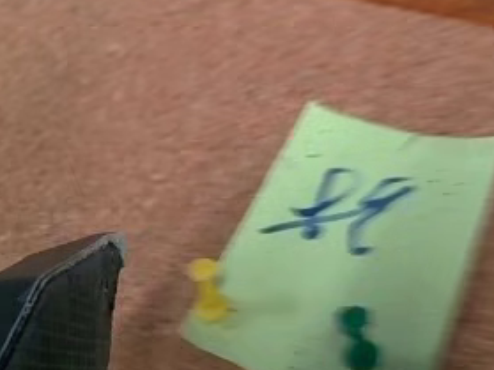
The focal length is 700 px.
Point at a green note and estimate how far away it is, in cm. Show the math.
Location: (367, 215)
Edges: (246, 214), (463, 286)
Span in pixels = sqrt((463 - 246)^2 + (286 - 214)^2) = 229 px
Physical span: about 5.1 cm
Distance = focal length * physical span / span in pixels = 700 * 5.1 / 229 = 15.6 cm
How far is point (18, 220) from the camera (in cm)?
16.8
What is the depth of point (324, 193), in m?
0.164
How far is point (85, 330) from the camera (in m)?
0.089
